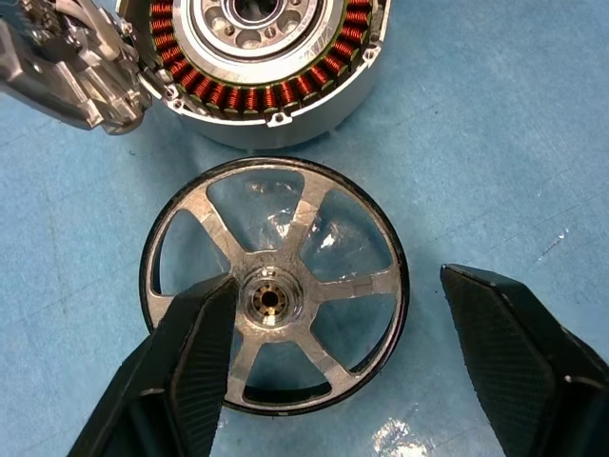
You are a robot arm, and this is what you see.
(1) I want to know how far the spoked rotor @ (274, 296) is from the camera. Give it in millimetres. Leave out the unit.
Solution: 110
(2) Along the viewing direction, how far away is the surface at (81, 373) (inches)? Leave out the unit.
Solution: 5.7
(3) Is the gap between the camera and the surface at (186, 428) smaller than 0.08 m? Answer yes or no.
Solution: Yes
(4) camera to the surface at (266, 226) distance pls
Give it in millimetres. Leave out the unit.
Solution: 137
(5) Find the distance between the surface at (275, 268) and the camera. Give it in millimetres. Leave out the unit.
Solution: 111
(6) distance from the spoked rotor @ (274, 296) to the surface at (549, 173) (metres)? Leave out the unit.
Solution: 0.110
